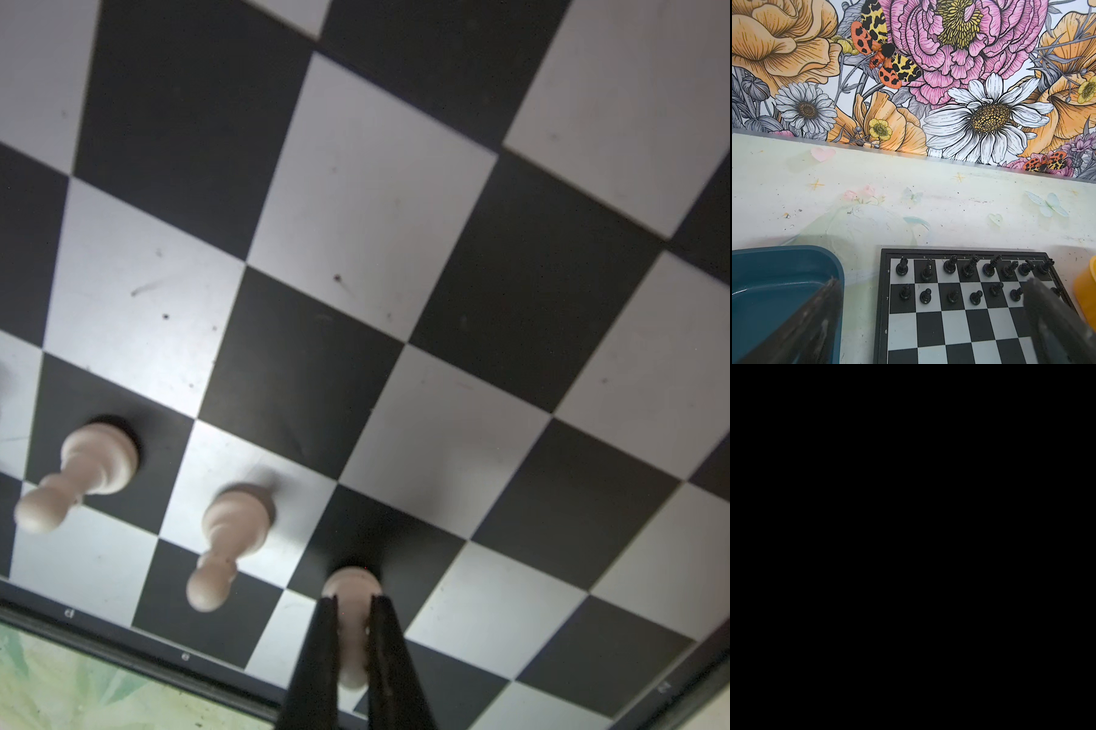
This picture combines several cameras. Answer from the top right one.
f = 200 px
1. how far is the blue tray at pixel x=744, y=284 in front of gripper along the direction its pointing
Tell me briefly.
Estimated 4.5 inches.
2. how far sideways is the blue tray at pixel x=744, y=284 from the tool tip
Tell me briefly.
Close to 9.3 inches to the left.
